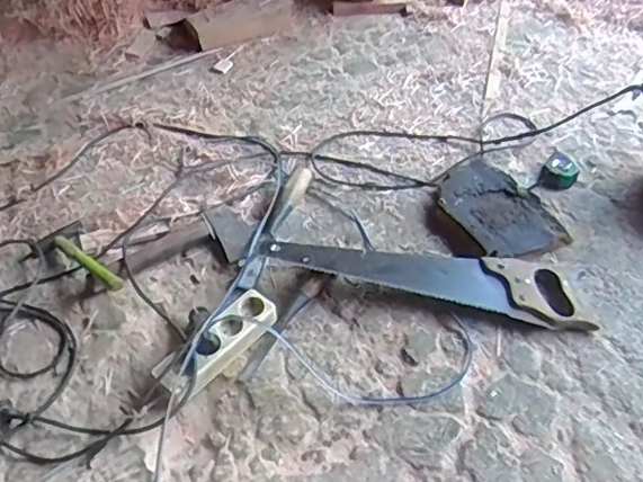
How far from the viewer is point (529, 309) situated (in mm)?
952

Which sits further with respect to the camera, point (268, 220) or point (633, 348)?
point (268, 220)

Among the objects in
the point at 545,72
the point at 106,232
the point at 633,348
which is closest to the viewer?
the point at 633,348

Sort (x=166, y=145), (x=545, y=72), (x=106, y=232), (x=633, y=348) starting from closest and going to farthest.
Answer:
(x=633, y=348) < (x=106, y=232) < (x=166, y=145) < (x=545, y=72)

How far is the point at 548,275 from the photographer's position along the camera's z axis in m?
0.995

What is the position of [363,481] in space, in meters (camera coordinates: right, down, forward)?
(0.053, 0.306, 0.802)

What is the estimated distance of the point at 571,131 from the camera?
1292 mm

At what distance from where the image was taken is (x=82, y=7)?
1.468 m

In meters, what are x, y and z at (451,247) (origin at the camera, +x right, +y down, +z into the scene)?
(0.219, 0.010, 1.064)

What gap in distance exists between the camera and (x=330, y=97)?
138.2cm

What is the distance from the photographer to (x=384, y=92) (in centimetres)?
138.8

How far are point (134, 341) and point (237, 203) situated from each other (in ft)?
1.070

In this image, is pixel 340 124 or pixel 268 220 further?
pixel 340 124

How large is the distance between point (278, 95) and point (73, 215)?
51.4 centimetres

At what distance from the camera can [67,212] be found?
3.671ft

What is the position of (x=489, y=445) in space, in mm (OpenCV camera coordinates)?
(221, 270, 830)

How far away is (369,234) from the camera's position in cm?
109.3

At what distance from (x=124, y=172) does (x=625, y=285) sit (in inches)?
35.67

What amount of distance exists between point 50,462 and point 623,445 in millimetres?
749

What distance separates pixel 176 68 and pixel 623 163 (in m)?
0.988

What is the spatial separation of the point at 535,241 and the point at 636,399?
0.288 m

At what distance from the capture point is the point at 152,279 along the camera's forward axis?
1.027 meters

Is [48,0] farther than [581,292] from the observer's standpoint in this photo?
Yes
